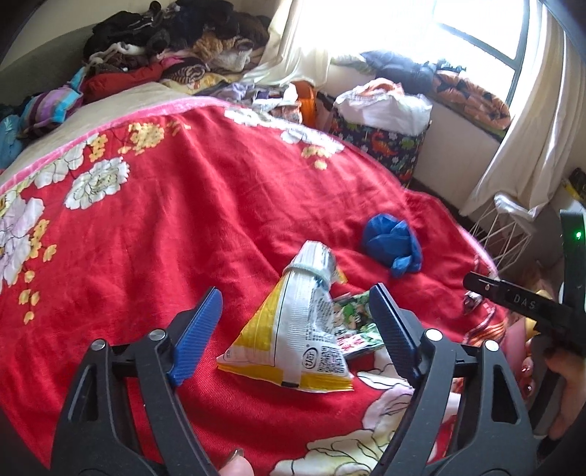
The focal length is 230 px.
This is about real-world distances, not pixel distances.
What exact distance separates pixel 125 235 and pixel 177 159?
0.13 meters

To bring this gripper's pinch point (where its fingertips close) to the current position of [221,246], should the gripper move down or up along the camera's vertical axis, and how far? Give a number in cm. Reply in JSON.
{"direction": "up", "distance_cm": 2.5}

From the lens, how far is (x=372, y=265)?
0.653 feet

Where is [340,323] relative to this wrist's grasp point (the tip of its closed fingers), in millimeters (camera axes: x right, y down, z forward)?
(33, 27, 14)

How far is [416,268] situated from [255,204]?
0.17m

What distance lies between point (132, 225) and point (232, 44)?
1506 millimetres

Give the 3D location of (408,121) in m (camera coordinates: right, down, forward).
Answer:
(0.529, -0.510, 0.845)

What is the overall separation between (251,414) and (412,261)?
0.598 feet

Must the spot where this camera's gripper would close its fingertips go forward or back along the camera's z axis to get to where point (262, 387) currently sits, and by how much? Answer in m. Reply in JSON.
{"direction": "back", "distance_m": 0.027}

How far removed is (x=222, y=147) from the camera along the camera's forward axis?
30.0cm

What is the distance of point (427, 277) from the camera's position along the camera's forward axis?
7.90 inches

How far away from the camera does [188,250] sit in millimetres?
158

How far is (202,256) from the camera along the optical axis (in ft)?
0.51

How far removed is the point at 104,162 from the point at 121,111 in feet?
1.69

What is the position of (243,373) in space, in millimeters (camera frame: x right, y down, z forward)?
(-27, 78, 106)

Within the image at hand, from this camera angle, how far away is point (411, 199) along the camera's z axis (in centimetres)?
26.9

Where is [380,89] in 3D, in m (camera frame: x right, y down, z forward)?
(0.424, -0.694, 0.873)

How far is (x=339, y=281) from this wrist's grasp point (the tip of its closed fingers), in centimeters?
4.2

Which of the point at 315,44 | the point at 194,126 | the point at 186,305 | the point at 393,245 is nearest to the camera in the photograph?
the point at 186,305

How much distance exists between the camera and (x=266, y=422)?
8.9 centimetres

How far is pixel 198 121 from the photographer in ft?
1.19

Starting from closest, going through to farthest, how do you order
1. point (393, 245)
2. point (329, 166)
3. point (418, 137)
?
point (393, 245) < point (329, 166) < point (418, 137)

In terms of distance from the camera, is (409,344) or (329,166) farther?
(329,166)

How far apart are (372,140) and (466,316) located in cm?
97.8

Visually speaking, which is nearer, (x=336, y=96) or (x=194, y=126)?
(x=194, y=126)

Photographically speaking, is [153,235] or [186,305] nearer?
[186,305]

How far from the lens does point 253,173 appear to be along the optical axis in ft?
0.83
